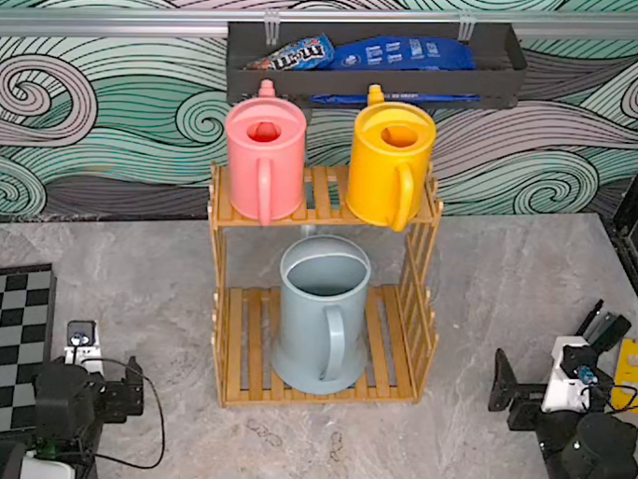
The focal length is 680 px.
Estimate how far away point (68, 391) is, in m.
0.734
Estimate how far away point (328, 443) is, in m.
0.955
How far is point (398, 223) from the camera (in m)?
0.788
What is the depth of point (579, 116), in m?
1.119
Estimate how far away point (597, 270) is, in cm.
117.7
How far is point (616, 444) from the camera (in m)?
0.691
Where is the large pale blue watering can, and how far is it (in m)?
(325, 288), 0.846 m
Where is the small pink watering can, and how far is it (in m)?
(266, 139), 0.766 m
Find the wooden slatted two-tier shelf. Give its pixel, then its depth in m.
(403, 329), 1.055 m
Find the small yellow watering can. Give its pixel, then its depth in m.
(390, 144), 0.759 m
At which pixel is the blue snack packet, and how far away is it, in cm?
(453, 53), 94.0 cm
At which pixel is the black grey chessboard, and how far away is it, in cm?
(2, 316), 105.4 cm
